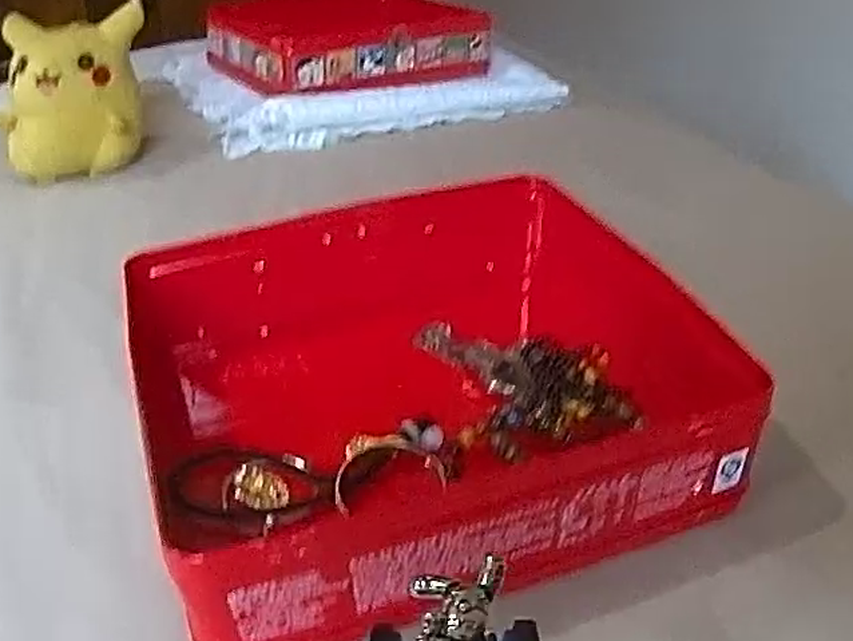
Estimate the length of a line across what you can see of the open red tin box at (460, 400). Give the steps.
True size ≈ 27.1 cm
Edge pixels: (148, 475), (734, 335)
Apparent size = sqrt((734 - 148)^2 + (475 - 335)^2) = 602 px
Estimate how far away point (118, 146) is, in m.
0.638
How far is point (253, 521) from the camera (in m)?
0.344
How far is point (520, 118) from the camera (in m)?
0.746
